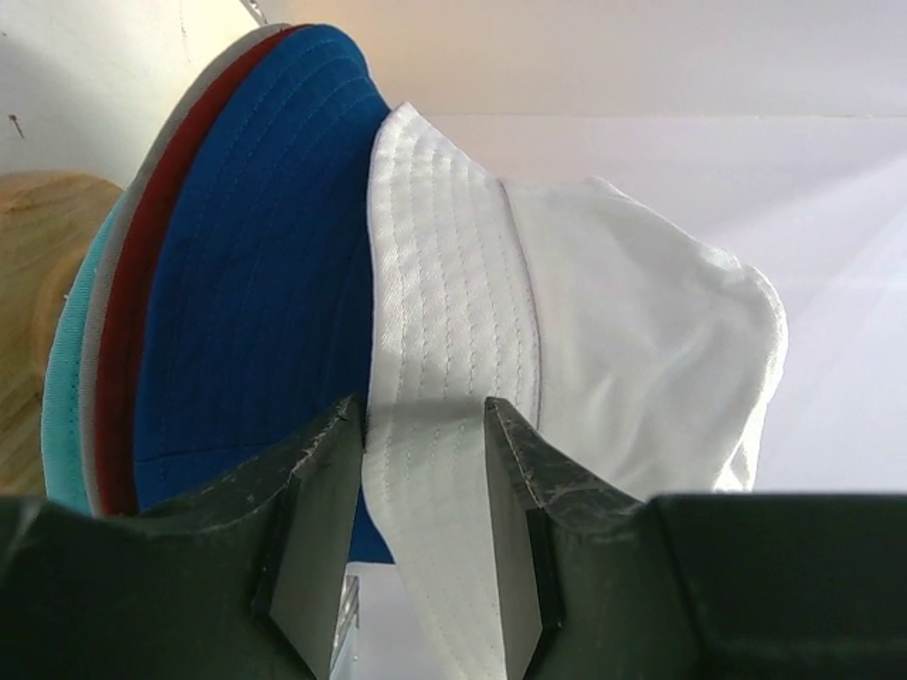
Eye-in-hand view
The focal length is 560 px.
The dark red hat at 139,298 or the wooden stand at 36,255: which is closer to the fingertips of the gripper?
the dark red hat
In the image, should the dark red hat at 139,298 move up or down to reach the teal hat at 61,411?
down
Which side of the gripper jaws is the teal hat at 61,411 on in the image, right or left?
left
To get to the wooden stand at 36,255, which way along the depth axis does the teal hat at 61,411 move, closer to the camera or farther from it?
farther
